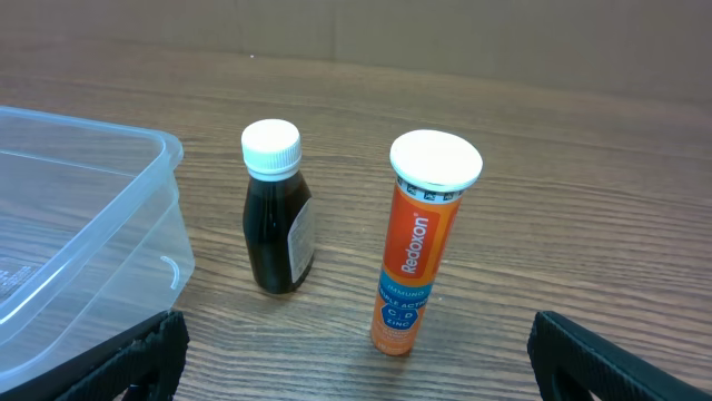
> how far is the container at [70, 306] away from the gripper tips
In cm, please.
Distance from the fingertips to the container at [70, 306]: 13.7 cm.
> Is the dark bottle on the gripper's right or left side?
Aligning the TCP with the dark bottle requires a shift to the left.
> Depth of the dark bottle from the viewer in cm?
From the lens, the dark bottle is about 20.0 cm away.
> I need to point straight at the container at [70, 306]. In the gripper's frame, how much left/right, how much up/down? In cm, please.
Aligning the claw with the container at [70, 306] in the gripper frame takes 12.3 cm to the left and 3.6 cm down.
